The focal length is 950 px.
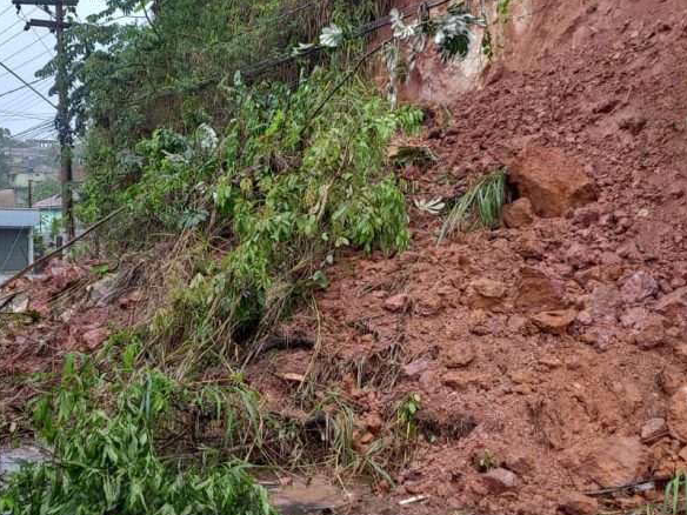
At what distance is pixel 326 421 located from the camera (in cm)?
642

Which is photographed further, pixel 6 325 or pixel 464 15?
pixel 6 325

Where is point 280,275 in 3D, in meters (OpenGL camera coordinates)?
(-0.54, -0.16, -8.24)

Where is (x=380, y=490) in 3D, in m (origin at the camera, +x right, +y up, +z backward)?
(0.22, -1.41, -5.80)

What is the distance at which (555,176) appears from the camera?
26.6 feet

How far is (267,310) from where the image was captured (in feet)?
26.1

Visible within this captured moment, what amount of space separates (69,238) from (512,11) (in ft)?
43.9

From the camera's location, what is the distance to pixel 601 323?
652cm

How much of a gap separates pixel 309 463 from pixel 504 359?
4.86 feet

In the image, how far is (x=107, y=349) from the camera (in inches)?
313

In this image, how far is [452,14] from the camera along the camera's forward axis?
27.6ft

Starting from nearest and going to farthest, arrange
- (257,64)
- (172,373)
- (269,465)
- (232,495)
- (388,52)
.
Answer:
1. (232,495)
2. (269,465)
3. (172,373)
4. (388,52)
5. (257,64)

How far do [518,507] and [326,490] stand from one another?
1265mm

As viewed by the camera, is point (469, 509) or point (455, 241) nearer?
point (469, 509)

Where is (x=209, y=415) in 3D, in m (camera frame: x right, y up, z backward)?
(-0.91, -1.07, -6.54)

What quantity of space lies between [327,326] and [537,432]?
230 centimetres

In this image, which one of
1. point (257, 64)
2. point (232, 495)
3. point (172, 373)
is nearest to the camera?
point (232, 495)

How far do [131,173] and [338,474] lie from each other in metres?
9.92

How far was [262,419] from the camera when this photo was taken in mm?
6465

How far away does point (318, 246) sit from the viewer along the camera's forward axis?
843 centimetres

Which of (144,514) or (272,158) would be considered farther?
(272,158)

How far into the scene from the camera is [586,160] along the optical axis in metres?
8.50

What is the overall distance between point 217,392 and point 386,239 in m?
2.53
